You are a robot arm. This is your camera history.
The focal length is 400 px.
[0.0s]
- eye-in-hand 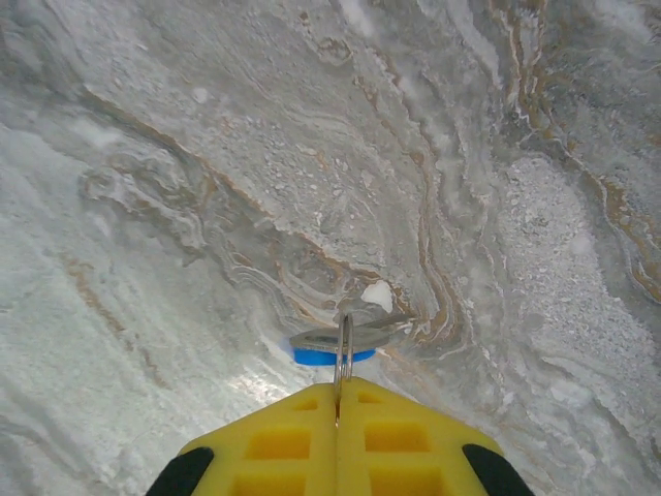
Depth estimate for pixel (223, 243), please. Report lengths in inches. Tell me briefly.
Maybe 10.8 inches.
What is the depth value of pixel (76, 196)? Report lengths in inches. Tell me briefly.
11.3 inches or so.
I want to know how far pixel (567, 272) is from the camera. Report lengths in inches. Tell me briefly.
9.7 inches from the camera.
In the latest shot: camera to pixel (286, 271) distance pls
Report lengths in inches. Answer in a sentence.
It's about 10.6 inches away.
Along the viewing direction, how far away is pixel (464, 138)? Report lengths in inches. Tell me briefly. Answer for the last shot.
Maybe 9.9 inches.
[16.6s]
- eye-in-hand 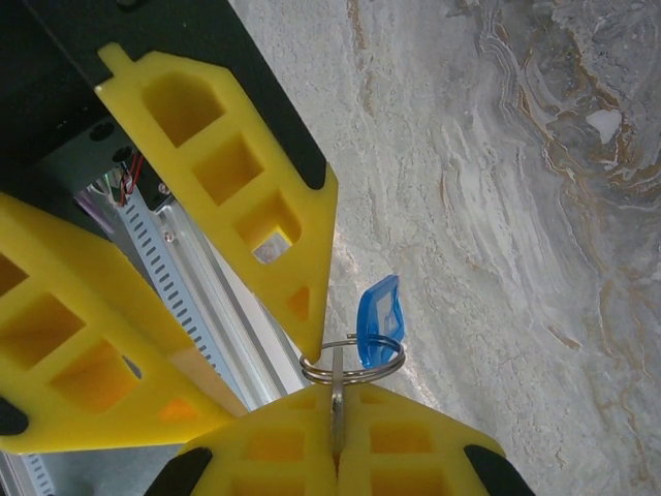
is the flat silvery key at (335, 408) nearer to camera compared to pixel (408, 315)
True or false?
true
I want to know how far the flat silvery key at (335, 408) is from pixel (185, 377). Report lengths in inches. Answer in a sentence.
They're about 1.1 inches apart.
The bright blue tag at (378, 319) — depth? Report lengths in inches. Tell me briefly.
Depth: 4.6 inches.
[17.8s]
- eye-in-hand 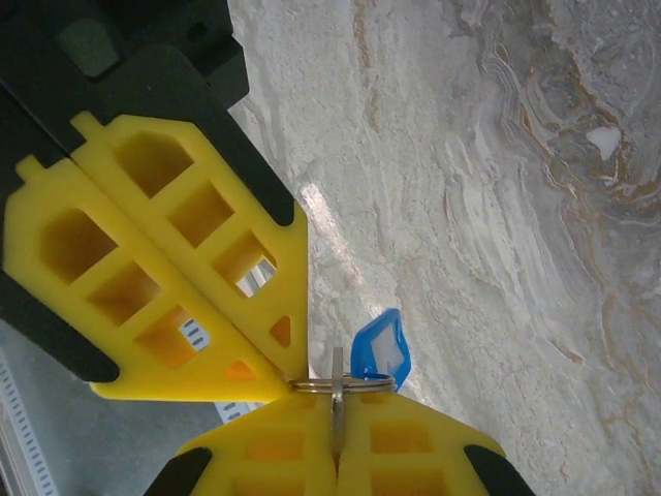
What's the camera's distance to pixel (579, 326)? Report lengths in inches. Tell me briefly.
Roughly 11.1 inches.
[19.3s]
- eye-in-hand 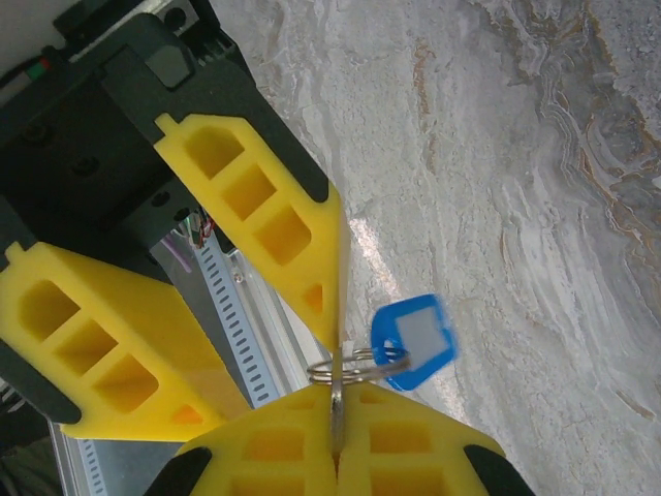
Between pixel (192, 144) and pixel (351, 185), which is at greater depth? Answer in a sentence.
Pixel (351, 185) is the farther one.
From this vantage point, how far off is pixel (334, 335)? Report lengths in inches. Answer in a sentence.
It's about 3.6 inches away.
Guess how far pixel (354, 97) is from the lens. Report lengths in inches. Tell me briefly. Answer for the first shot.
Depth: 10.2 inches.
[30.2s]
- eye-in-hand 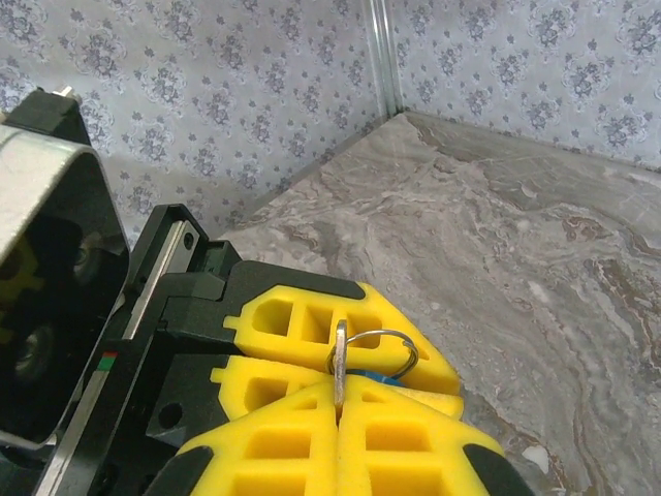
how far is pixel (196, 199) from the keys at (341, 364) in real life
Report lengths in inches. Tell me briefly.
25.4 inches or so.
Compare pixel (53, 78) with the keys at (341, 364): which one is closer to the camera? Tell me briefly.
The keys at (341, 364).
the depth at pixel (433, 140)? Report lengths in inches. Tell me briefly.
Roughly 28.5 inches from the viewpoint.
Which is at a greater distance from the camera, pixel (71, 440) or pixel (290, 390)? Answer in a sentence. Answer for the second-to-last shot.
The more distant is pixel (71, 440).
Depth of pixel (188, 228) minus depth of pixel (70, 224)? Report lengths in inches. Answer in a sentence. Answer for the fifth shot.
Pixel (188, 228) sits 2.8 inches further back.
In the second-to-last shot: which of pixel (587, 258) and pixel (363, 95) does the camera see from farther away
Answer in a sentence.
The more distant is pixel (363, 95).
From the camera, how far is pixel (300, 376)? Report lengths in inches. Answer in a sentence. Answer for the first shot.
The depth is 10.7 inches.
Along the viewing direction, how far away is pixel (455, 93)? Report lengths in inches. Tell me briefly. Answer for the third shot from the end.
Close to 12.1 inches.
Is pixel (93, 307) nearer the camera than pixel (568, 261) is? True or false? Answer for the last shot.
true
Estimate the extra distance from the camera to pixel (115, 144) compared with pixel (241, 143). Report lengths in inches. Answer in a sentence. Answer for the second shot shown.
That's about 1.4 inches.
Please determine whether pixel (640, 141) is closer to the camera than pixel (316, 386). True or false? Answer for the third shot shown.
false
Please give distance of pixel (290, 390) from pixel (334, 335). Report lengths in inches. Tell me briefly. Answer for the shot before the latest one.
Approximately 14.0 inches.
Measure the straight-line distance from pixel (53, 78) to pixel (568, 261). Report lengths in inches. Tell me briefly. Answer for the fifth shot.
Somewhere around 25.9 inches.
